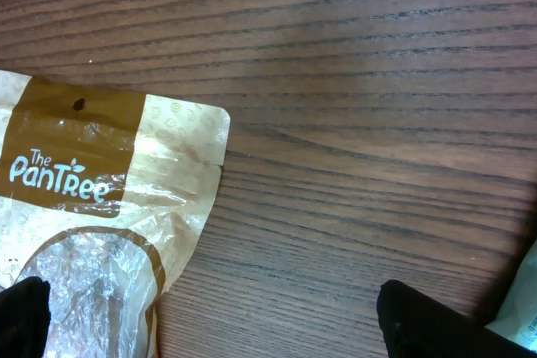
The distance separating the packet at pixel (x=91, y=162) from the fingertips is 4 inches.
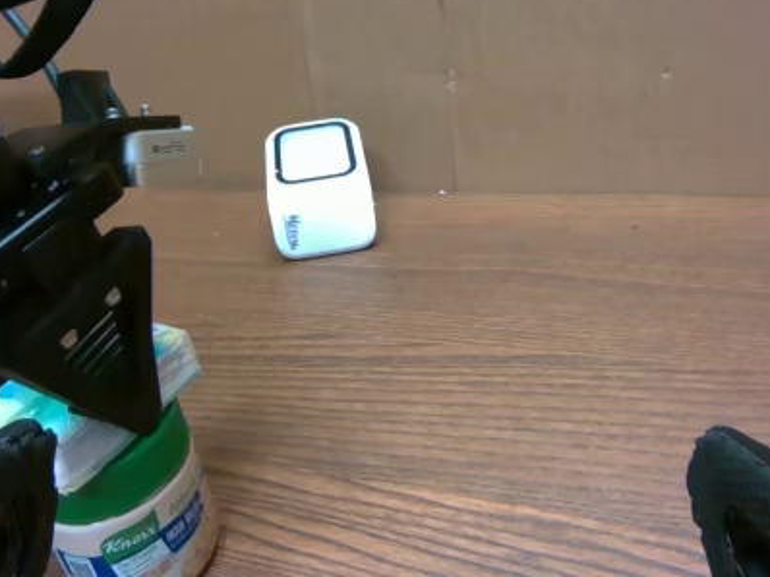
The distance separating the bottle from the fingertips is 8 inches.
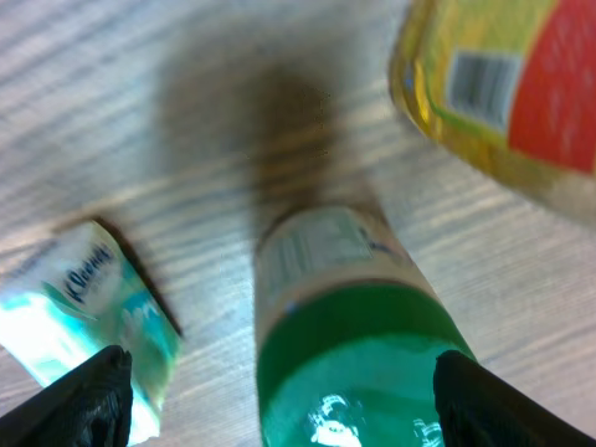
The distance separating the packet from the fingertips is 3 inches.
